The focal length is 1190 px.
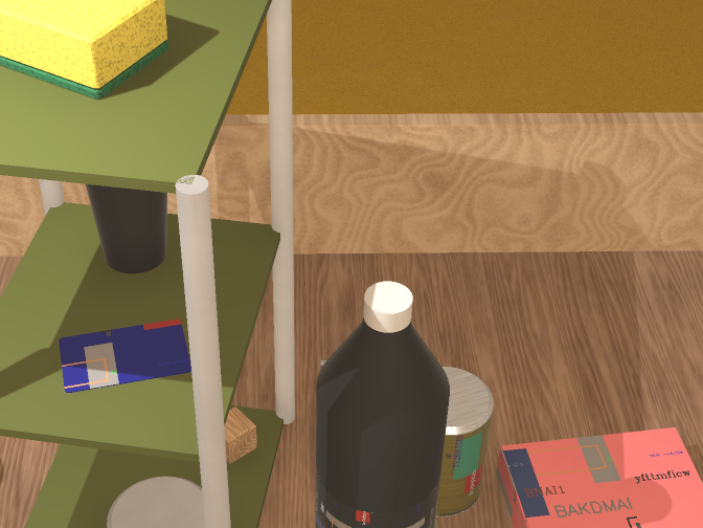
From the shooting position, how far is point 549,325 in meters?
1.176

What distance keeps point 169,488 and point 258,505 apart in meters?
0.079

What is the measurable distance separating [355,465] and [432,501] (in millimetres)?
81

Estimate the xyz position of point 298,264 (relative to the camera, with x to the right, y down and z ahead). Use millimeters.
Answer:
(-55, 1, 1237)

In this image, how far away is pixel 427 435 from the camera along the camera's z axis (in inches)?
30.16

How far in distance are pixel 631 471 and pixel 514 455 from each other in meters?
0.097

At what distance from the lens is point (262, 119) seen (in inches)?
48.18

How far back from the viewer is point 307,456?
104.0cm

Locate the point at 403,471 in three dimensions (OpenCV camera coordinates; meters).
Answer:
(0.034, 0.136, 0.777)

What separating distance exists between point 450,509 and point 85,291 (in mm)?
351

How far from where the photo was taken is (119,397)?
78.7 cm

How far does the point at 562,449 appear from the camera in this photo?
1006mm

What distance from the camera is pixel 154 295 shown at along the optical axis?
86.5 cm

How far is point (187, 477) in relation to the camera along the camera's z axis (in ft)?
3.311

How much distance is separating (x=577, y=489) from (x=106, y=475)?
395 mm

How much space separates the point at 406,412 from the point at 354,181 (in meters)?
0.548

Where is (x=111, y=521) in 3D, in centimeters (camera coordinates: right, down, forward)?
(-18.8, 20.2, 92.9)

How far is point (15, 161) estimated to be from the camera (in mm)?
624
